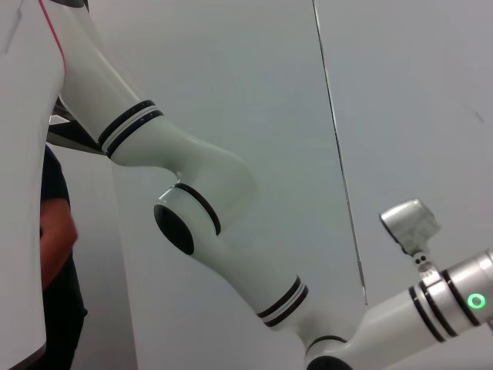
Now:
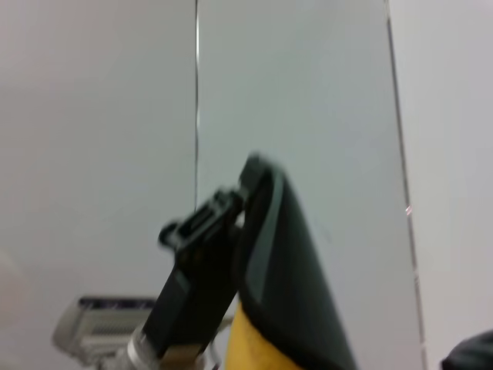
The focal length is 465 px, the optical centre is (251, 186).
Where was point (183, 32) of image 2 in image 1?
out of view
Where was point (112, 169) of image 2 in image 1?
[248, 93]
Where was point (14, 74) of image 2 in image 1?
[146, 22]
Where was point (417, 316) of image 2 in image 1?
out of view
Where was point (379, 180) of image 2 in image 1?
out of view
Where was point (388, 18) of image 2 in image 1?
out of view
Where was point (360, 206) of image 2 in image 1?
out of view
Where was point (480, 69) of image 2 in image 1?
out of view
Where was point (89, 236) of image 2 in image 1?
[242, 157]
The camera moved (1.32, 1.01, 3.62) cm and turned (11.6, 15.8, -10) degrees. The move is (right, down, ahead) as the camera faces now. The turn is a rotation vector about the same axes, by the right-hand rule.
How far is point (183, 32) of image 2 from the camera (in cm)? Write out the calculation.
Same point in image 1: out of view, so can't triangulate
Depth ≈ 85.1 cm
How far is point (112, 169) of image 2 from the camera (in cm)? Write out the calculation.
Same point in image 1: (248, 93)
Lens distortion: small
Corrected for the turn = (248, 93) rotated by (-11.6, -15.8, 10) degrees = (126, 176)
Disparity in x = 126 − 112 = 14 px
Pixels from centre = 126 − 251 = -125 px
Depth = (focal length × move right − pixels from centre × move ahead) ÷ disparity = (465 × 1.32 − (-125) × 3.62) ÷ 14 = (613.8 − (-452.5)) ÷ 14 = 1066.3 ÷ 14 = 76.2 cm
